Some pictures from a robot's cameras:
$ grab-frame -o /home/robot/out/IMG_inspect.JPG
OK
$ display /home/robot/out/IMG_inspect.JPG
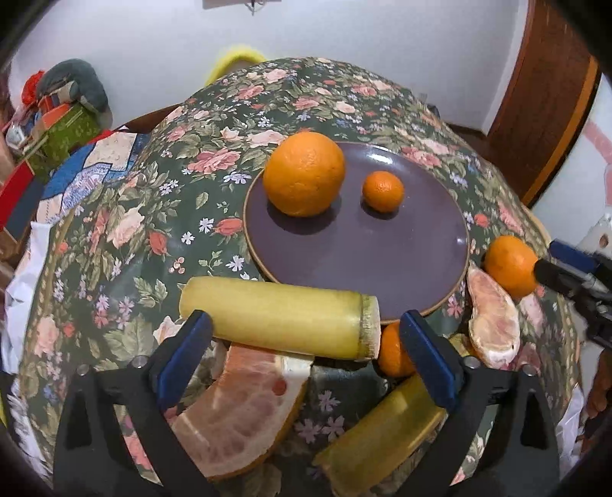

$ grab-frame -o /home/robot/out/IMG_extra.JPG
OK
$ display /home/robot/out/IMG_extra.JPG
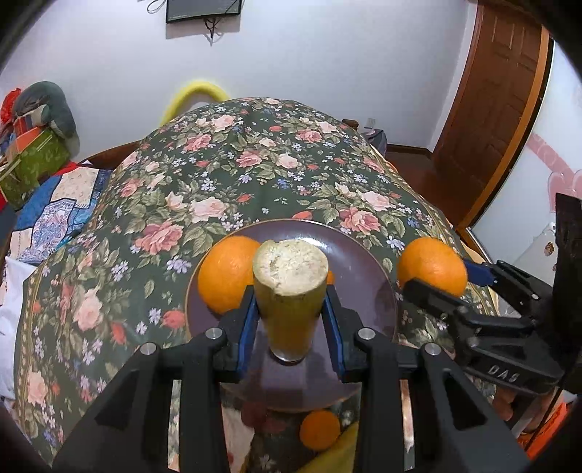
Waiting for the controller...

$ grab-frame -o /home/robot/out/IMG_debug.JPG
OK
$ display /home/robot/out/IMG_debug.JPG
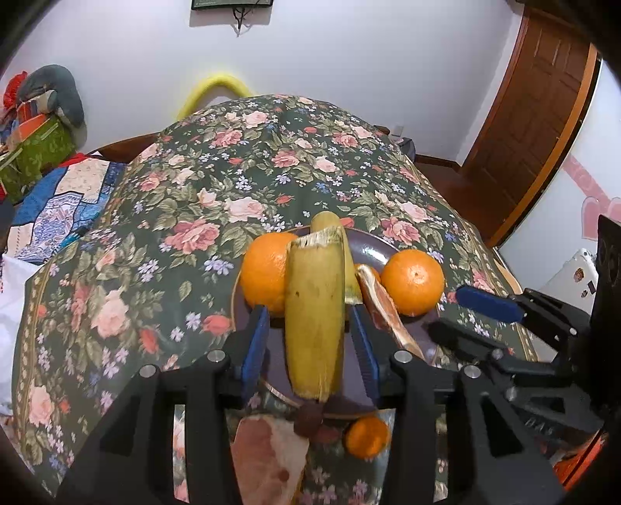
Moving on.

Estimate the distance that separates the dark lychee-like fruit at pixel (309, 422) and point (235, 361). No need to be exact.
~9 centimetres.
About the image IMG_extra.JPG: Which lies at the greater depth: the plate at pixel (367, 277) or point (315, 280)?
The plate at pixel (367, 277).
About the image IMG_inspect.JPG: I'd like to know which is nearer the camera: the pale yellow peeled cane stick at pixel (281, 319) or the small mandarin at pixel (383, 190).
The pale yellow peeled cane stick.
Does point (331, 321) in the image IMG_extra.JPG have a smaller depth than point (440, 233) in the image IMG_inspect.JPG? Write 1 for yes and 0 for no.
1
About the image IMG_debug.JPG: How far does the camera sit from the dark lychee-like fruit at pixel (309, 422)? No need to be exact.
~13 centimetres.
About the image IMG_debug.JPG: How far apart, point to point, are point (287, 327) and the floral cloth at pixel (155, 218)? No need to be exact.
~20 centimetres.
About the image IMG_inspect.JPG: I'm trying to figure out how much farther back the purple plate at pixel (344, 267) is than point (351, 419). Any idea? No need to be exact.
~6 centimetres.
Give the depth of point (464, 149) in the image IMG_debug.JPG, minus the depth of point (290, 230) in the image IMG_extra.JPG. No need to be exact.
157 centimetres.
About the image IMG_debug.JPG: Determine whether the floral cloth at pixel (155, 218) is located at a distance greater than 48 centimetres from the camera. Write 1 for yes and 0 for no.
0
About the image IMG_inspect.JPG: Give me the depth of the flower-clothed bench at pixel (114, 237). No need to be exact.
~16 centimetres.
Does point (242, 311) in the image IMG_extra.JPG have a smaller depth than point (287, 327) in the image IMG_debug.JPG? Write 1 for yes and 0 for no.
1
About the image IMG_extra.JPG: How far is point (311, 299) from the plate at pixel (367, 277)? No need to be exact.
~15 centimetres.
